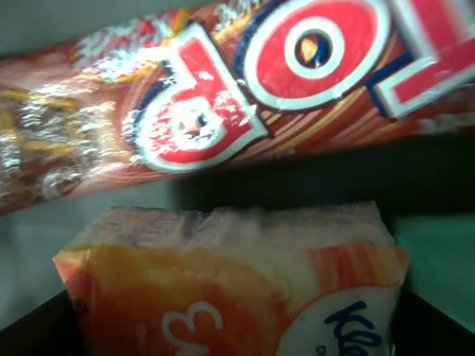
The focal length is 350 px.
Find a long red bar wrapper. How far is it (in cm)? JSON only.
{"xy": [333, 63], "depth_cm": 7.5}
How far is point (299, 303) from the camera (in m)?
0.065
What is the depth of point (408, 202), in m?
0.098
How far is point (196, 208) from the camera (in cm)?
11.3
